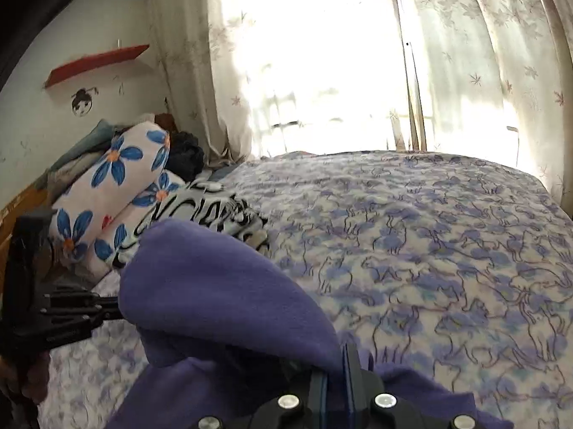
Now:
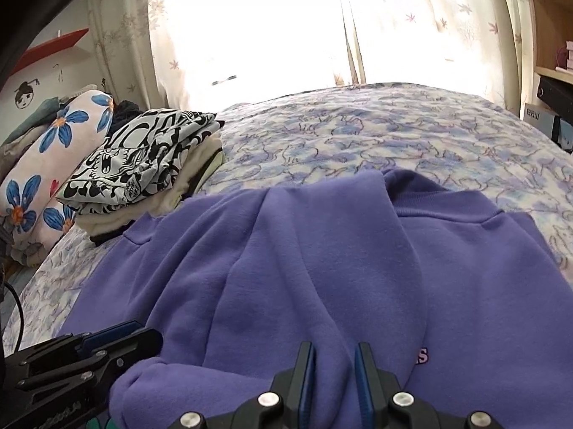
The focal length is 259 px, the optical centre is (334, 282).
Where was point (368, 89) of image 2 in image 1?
[426, 163]
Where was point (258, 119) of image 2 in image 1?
[309, 196]
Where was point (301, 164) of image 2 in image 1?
[332, 297]
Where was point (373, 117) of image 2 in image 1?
[419, 225]
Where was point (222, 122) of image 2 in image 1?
[265, 221]
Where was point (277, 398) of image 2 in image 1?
on the gripper
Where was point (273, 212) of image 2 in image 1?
hidden
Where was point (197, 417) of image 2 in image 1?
on the gripper
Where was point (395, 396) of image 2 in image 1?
on the gripper
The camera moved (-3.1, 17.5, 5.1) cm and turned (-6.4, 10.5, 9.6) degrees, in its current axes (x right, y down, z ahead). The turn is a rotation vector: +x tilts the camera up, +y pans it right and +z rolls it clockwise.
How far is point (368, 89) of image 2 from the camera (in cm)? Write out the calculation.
In image 1: (426, 163)
Lens distortion: too large to triangulate
Estimated depth ~ 82.8 cm
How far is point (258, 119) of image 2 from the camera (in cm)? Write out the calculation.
In image 1: (309, 196)
Lens distortion: too large to triangulate
Estimated depth ~ 63.7 cm
